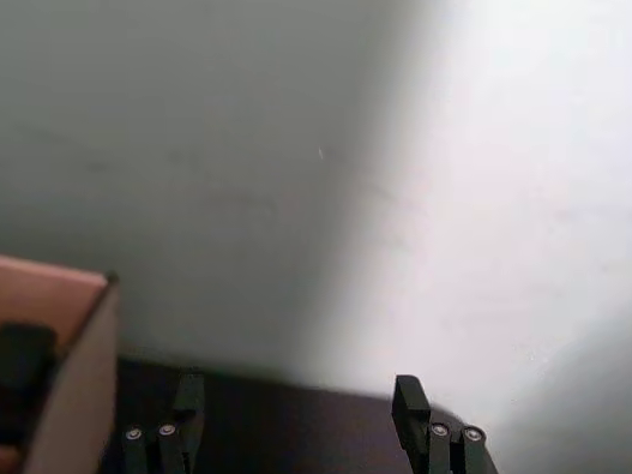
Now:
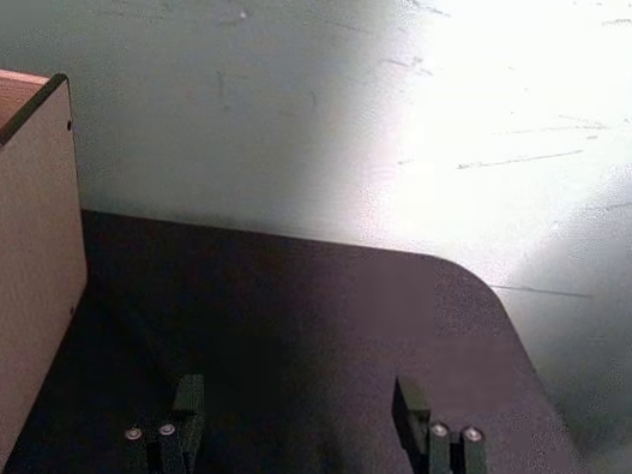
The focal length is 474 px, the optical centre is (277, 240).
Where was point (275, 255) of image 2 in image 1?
[280, 401]
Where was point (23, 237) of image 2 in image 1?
[75, 411]
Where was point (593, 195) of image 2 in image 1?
[568, 346]
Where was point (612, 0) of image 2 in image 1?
[555, 200]
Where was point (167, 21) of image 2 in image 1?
[195, 212]
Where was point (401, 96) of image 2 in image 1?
[388, 267]
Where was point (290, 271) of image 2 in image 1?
[293, 418]
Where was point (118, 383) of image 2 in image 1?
out of view
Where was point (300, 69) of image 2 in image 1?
[303, 247]
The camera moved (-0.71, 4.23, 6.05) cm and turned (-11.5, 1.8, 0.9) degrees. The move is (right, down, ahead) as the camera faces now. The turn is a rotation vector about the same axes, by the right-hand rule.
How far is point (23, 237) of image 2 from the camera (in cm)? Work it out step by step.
Match in image 1: (75, 411)
Lens distortion: small
Corrected for the turn = (75, 411) rotated by (11.5, -1.8, -0.9) degrees = (70, 314)
Disparity in y = 314 - 237 = 77 px
Pixels from centre = 314 - 240 = 74 px
Depth = (focal length × move down - pixels from centre × move ahead) / disparity = (474 × 4.23 - 74 × 6.05) / 77 = (2005.02 - 447.7) / 77 = 1557.32 / 77 = 20.2 cm
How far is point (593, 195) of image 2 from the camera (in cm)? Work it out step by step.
Match in image 1: (568, 346)
Lens distortion: small
Corrected for the turn = (568, 346) rotated by (11.5, -1.8, -0.9) degrees = (542, 244)
Disparity in x = 542 - 593 = -51 px
Pixels from centre = 542 - 277 = 265 px
Depth = (focal length × move right - pixels from centre × move ahead) / disparity = (474 × (-0.71) - 265 × 6.05) / (-51) = (-336.54 - 1603.25) / (-51) = -1939.79 / (-51) = 38.0 cm
